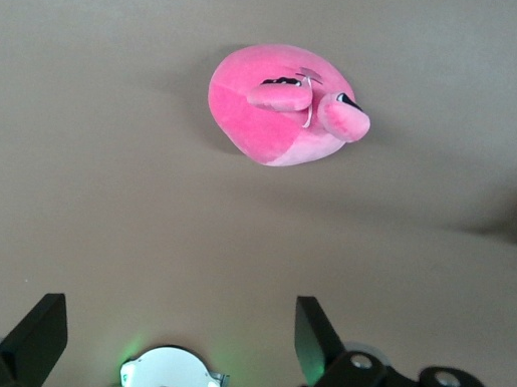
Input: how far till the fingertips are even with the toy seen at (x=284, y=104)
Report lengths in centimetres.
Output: 22.2
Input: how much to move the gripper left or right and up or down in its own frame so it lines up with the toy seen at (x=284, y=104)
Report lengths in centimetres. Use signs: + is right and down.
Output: (+8.6, -11.0)
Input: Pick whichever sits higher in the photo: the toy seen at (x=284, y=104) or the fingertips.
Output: the toy seen at (x=284, y=104)
